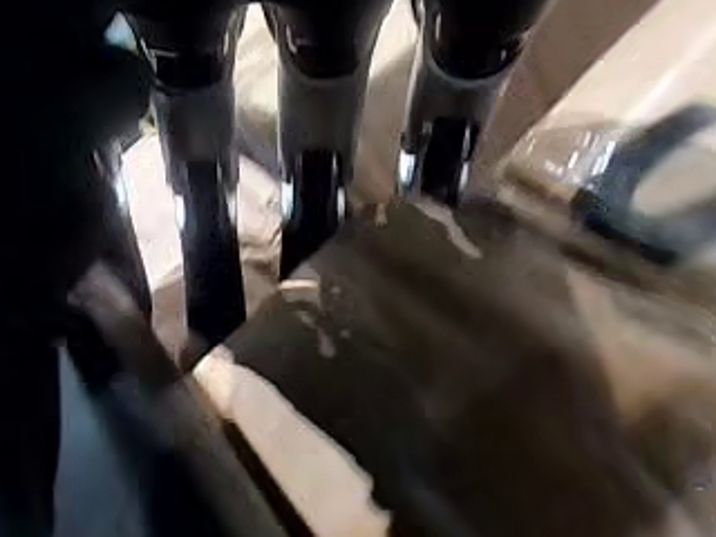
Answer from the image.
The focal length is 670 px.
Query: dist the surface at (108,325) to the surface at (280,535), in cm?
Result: ~4.4 centimetres
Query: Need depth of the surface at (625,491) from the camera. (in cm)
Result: ~11.5 centimetres
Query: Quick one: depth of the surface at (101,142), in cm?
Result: ~6.2 centimetres
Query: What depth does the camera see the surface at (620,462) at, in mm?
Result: ~118 millimetres
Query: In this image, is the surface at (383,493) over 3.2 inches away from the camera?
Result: Yes
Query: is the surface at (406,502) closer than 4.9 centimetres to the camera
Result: No
